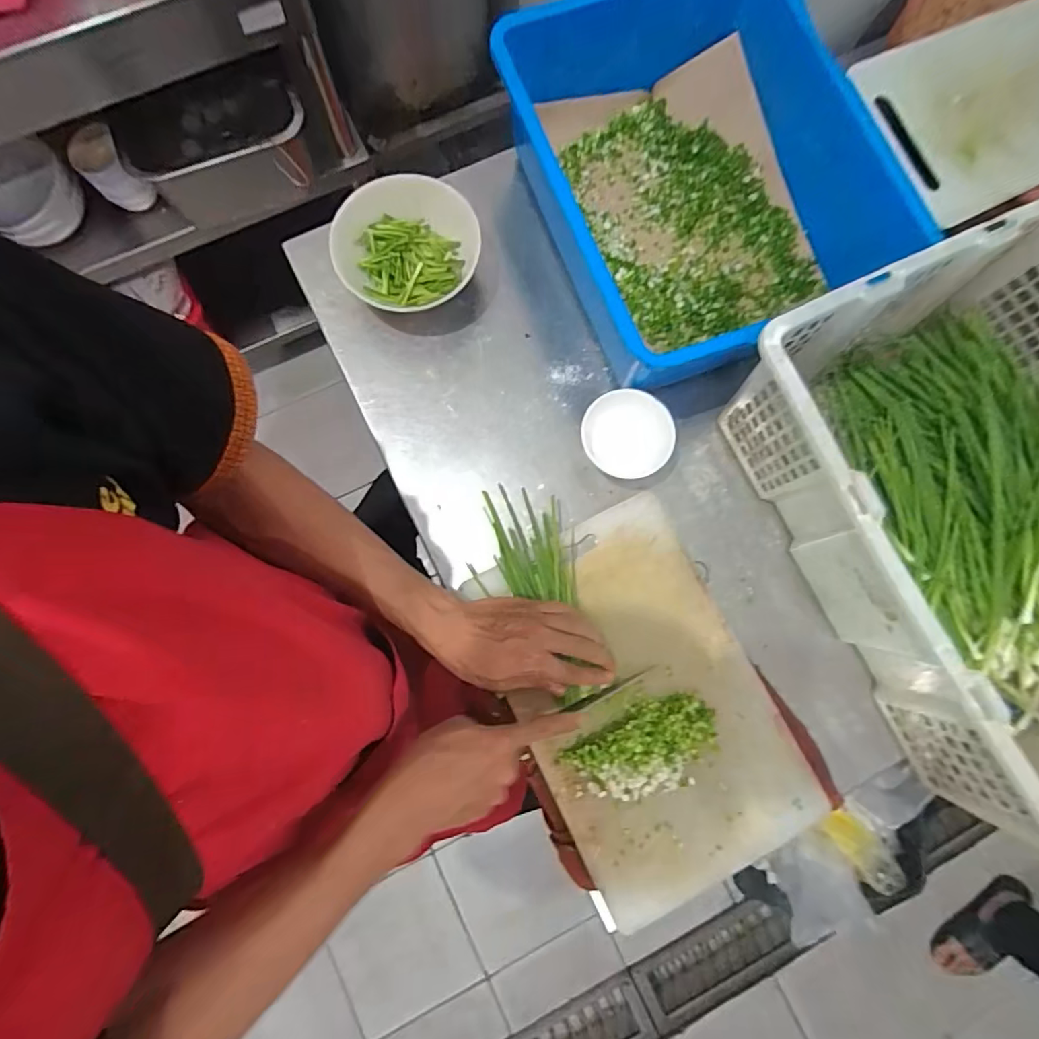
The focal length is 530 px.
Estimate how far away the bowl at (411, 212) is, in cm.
58.4
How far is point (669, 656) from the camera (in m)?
0.502
